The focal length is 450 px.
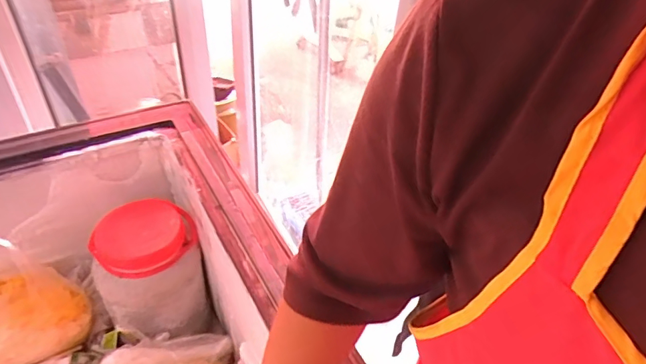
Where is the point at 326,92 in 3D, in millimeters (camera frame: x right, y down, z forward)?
(7, -206, 1049)

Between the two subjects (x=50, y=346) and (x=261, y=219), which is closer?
(x=261, y=219)

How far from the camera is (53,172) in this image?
0.736m

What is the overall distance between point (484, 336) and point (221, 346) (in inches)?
26.96

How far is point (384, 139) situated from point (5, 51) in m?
0.896

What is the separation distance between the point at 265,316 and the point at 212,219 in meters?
0.183

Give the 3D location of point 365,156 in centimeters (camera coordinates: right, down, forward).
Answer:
(2.6, -1.5, 27.4)

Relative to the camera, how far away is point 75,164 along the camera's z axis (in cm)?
75.1

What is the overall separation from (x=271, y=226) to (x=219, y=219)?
0.266 ft

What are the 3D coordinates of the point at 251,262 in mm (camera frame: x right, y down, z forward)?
(-94, 106, 596)

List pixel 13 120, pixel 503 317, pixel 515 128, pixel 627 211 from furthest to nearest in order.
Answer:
pixel 13 120, pixel 503 317, pixel 515 128, pixel 627 211

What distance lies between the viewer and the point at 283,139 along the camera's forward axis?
5.216 ft

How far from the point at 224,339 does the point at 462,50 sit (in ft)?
2.517

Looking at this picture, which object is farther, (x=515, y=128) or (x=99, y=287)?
(x=99, y=287)

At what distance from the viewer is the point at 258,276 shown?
1.909 ft

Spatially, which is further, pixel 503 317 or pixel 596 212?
pixel 503 317

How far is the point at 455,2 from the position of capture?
19.9cm

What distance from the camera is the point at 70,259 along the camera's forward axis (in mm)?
864

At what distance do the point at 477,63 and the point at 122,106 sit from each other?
75.19 inches

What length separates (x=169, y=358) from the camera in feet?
2.613

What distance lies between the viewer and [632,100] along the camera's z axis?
151 millimetres

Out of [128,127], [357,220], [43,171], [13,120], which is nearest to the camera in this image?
[357,220]

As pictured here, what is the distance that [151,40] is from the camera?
161.8cm
